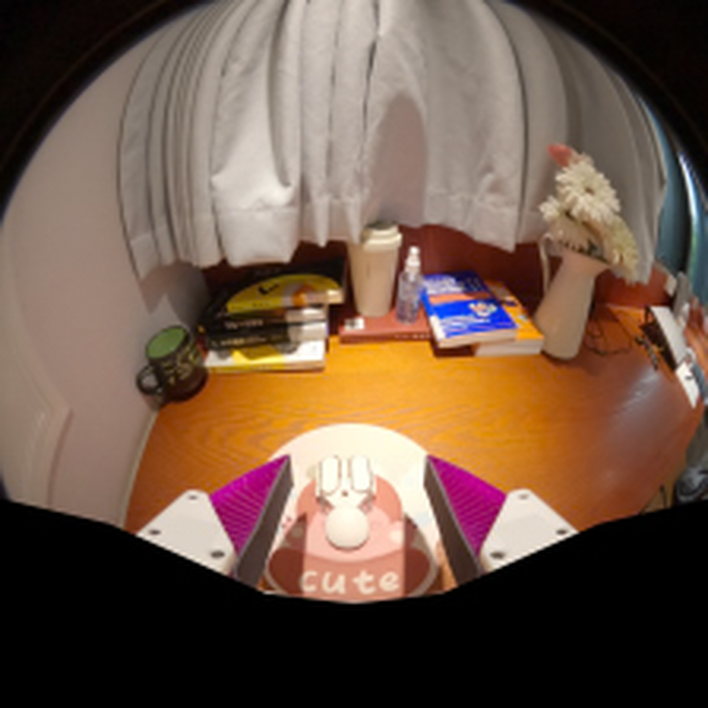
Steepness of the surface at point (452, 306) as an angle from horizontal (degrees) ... 6
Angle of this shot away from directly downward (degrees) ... 48
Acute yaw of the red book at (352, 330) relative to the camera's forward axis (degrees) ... 86
